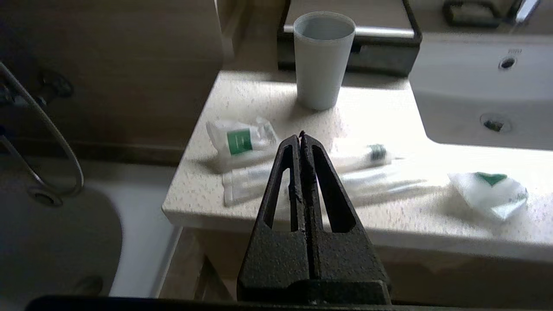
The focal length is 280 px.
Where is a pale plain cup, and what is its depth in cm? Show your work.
Location: (323, 27)
Opposite edges: (295, 60), (347, 60)
Apparent span = 347 - 295 = 52 px
Actual span ≈ 6.6 cm
Depth = focal length × actual span / apparent span = 280 × 6.6 / 52 = 35.5 cm
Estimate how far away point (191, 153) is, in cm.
37.0
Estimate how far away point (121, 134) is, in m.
0.72
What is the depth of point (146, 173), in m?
0.66
